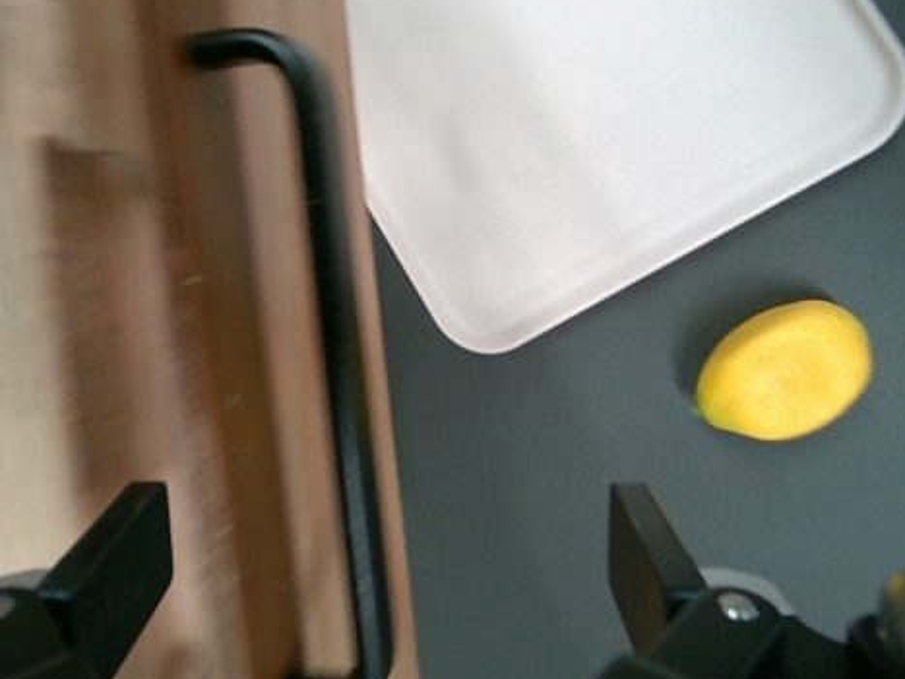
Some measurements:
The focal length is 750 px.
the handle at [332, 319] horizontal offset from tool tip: Left 0.5 in
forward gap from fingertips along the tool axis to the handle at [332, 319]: 0.8 in
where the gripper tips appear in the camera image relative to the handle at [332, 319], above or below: Below
